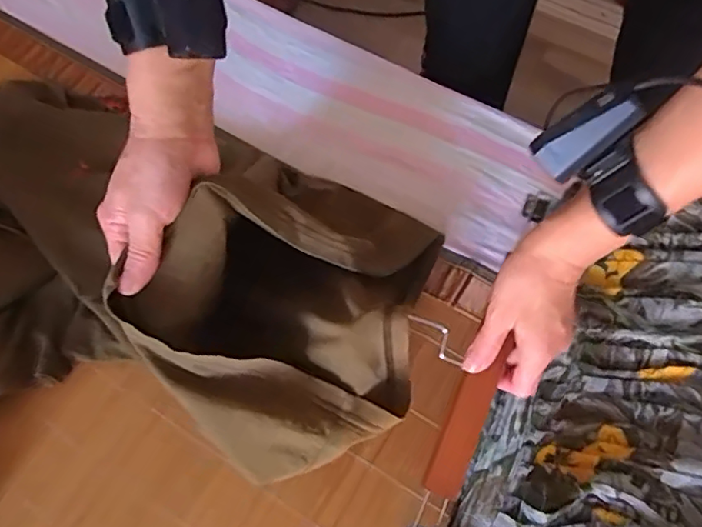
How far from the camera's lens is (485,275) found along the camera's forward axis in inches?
22.79

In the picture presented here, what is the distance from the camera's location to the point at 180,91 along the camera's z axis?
36.7cm

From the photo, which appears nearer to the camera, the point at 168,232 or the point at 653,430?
the point at 168,232

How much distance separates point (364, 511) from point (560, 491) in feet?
0.55

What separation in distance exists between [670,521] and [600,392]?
112 millimetres

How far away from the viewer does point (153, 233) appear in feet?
1.25

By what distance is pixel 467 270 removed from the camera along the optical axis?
579 millimetres

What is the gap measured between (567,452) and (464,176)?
0.982 feet

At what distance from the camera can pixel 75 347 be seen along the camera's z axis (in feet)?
1.84

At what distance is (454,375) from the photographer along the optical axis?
1.788 feet

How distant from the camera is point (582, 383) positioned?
0.52 meters

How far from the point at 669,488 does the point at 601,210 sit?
0.27 metres

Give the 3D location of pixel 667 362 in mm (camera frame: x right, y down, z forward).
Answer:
(293, 91, 522)

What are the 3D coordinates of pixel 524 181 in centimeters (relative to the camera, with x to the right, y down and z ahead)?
(19.1, -9.1, 61.4)

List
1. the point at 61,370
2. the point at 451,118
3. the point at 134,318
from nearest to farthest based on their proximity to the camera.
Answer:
the point at 134,318, the point at 61,370, the point at 451,118

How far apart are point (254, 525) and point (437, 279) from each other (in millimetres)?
281

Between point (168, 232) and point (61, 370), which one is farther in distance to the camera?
point (61, 370)

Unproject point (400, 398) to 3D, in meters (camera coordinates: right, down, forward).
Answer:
(0.040, 0.105, 0.455)

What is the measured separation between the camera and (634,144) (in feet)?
1.17

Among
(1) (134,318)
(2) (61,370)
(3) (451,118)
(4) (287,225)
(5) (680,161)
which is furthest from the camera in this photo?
(3) (451,118)

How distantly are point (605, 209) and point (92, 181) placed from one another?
0.52 m

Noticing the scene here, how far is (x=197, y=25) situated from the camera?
0.32 m
